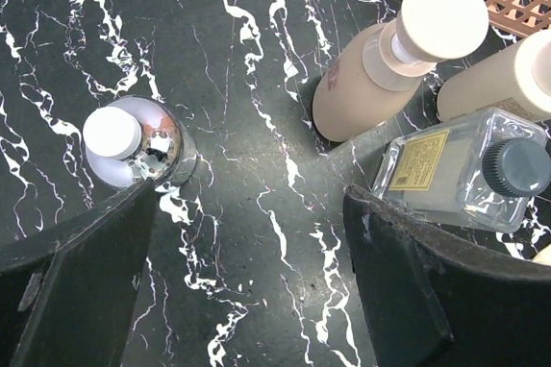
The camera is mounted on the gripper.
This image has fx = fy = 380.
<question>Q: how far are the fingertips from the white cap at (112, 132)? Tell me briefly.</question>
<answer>Around 113 mm, I'd say.</answer>
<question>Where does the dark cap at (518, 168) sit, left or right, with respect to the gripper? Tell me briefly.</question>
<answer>Right, I think.</answer>
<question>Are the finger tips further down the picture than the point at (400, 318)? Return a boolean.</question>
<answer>False.</answer>
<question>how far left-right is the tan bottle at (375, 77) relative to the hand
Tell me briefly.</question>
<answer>Maybe 86 mm to the right.</answer>
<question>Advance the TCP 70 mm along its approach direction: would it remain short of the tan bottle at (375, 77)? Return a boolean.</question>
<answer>True</answer>
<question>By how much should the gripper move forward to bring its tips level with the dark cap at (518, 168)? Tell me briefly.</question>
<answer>48 mm ahead.</answer>
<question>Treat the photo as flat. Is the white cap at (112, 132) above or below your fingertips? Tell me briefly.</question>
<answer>In the photo, the white cap at (112, 132) is above the fingertips.</answer>
